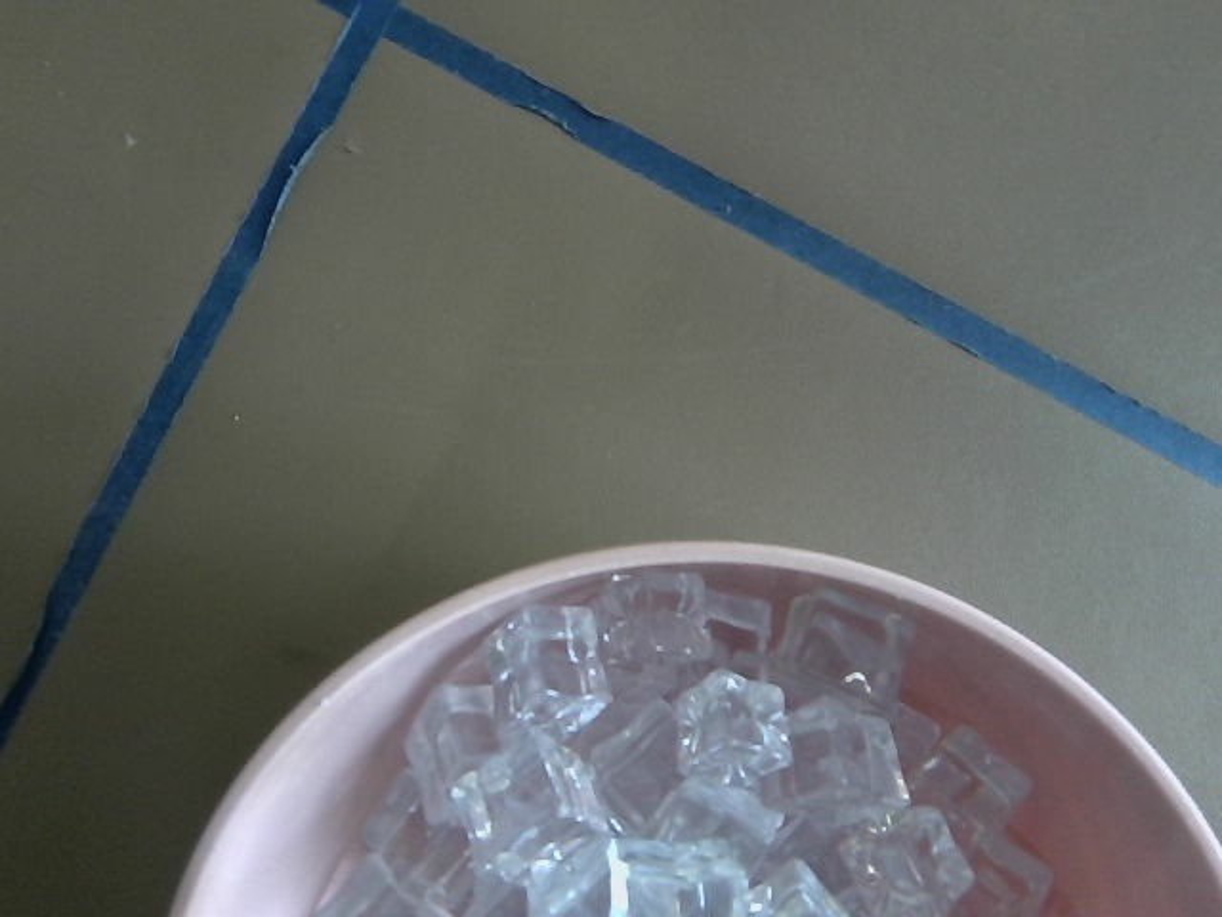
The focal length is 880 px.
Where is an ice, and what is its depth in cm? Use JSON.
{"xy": [732, 717], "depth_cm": 19.3}
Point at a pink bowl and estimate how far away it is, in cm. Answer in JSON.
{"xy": [1110, 816], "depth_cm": 17.3}
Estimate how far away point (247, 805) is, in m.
0.16
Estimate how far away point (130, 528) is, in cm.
25.9
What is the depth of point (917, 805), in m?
0.20
